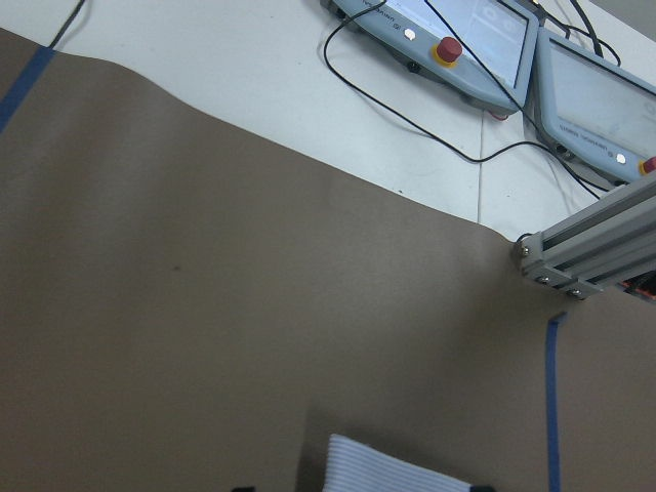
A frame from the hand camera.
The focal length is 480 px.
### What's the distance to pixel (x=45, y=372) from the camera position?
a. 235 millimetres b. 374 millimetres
a

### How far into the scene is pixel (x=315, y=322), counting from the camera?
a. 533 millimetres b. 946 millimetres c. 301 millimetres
c

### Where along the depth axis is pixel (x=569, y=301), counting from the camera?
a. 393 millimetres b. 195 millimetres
a

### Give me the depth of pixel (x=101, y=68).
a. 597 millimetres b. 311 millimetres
b

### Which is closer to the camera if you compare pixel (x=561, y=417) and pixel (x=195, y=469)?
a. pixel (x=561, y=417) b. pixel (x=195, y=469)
b

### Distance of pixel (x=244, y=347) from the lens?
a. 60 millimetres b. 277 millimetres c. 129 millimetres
b

